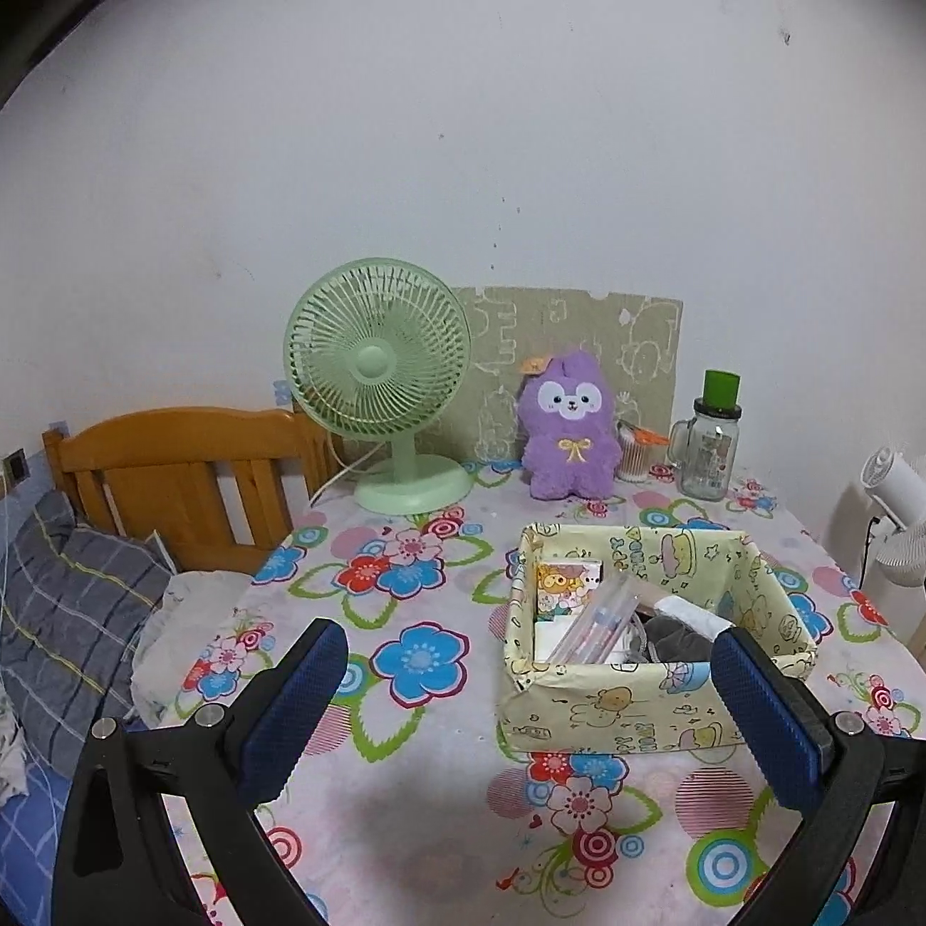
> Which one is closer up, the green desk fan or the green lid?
the green desk fan
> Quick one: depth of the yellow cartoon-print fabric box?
about 22.7 cm
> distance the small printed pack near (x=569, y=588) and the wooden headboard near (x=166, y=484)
about 87.0 cm
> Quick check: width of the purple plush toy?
about 12.6 cm
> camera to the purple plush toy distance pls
about 59.0 cm
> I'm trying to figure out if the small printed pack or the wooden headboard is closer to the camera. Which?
the small printed pack
